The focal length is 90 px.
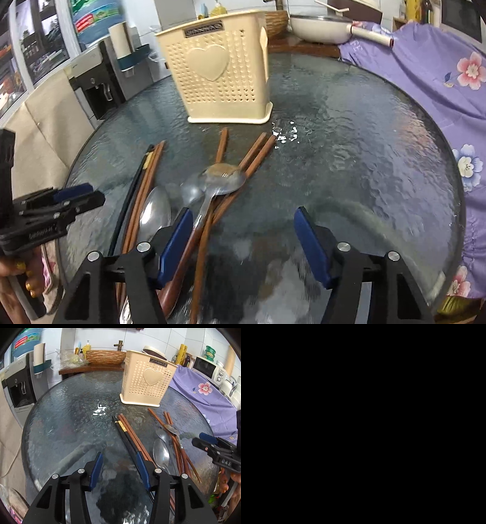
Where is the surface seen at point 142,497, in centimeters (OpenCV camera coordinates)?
(3.4, 10.6, 11.4)

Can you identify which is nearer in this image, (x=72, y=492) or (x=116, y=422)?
(x=72, y=492)

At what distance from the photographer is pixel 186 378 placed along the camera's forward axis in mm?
690

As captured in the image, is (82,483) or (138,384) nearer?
(82,483)

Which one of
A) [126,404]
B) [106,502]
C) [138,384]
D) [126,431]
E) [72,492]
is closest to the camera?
[72,492]

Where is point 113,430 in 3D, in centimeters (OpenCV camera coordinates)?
(-1.5, 0.1, 19.6)

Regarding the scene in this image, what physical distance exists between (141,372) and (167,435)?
0.170 metres

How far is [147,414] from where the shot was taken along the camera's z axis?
0.252 m

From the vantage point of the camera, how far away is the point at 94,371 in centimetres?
49.6

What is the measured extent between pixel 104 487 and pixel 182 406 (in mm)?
433

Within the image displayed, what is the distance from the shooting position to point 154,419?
242 millimetres

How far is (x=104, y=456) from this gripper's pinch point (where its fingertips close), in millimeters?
37

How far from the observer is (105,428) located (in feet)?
0.640

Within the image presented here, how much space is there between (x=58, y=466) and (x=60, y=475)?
0.018 m

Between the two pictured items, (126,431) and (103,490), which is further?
(126,431)

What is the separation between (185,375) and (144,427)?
40.38 inches

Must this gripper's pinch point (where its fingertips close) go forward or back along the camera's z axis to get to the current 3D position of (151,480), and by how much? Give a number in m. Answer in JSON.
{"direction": "back", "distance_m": 0.066}

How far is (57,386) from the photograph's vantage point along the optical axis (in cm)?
31.0

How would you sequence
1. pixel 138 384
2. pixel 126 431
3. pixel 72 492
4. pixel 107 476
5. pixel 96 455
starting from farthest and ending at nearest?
pixel 138 384 → pixel 126 431 → pixel 96 455 → pixel 107 476 → pixel 72 492

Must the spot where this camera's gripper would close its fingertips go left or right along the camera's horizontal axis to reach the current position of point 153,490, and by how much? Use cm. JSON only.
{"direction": "right", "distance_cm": 2.7}

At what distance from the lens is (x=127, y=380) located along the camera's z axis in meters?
0.213

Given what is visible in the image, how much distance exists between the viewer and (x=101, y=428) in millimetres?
195

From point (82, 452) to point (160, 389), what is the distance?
0.261 metres

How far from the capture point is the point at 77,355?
555mm

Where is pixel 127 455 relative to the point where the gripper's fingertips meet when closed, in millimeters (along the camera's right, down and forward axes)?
(14, 11, 32)

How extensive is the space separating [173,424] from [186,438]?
0.059 m

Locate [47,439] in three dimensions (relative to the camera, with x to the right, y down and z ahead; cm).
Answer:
(-15.5, 2.1, 15.1)
